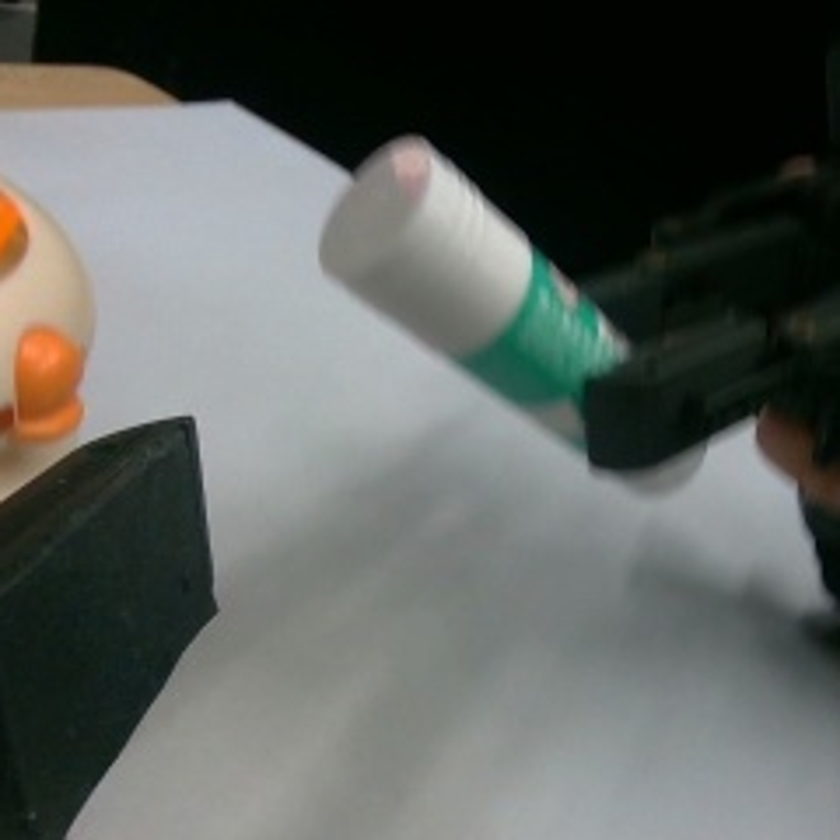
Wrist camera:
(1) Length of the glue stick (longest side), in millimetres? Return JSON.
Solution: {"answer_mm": 55}
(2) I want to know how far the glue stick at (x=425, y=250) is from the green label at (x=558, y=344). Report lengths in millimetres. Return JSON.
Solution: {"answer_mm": 33}
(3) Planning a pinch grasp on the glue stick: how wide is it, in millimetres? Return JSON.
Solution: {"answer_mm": 24}
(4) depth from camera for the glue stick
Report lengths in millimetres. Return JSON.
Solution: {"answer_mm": 114}
